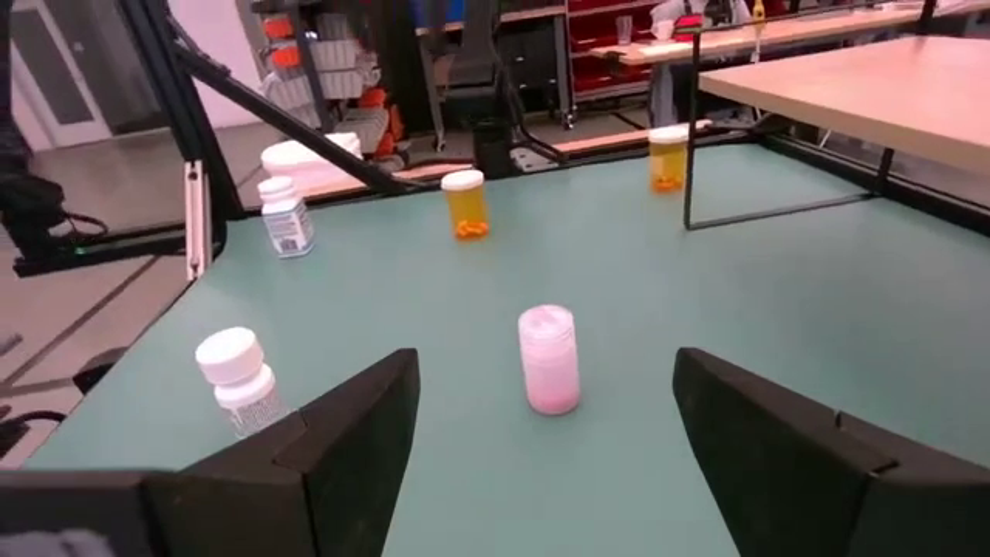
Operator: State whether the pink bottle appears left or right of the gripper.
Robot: Right
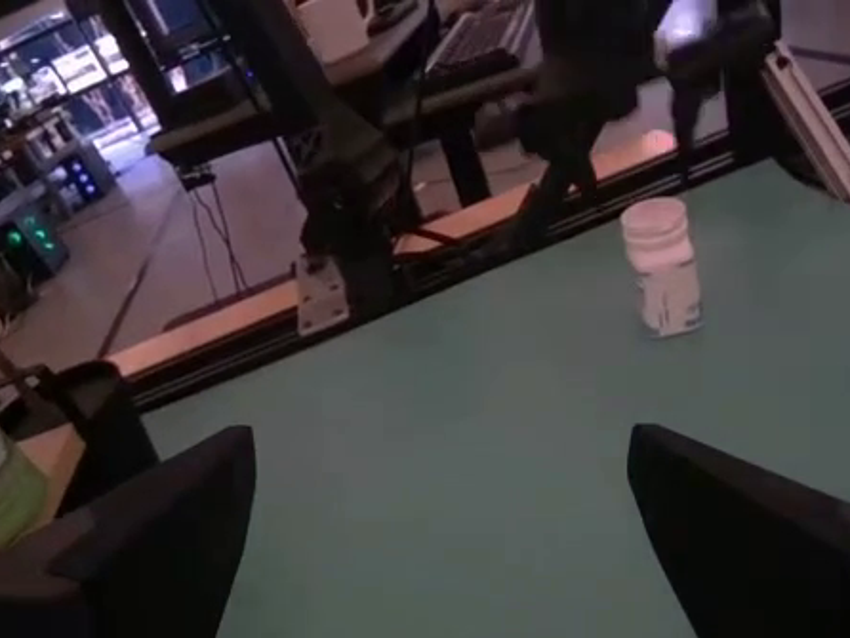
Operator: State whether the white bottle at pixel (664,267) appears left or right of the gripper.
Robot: Right
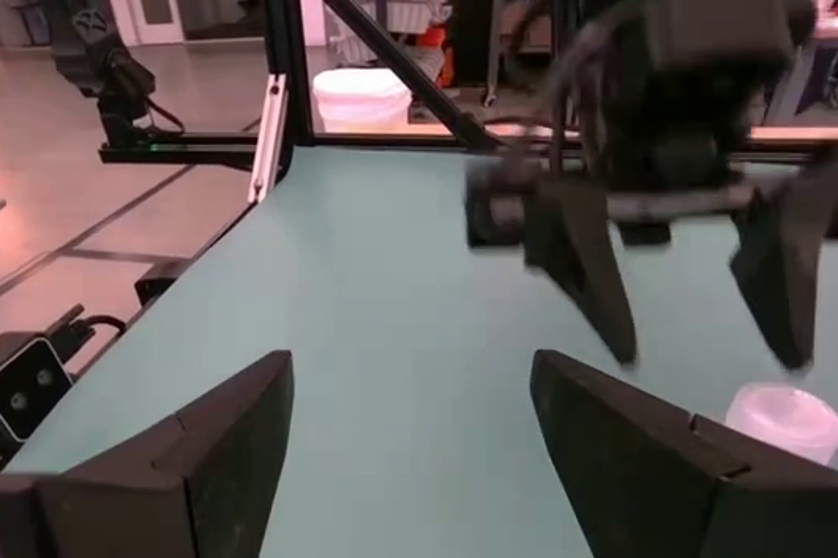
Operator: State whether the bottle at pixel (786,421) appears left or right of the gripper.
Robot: Right
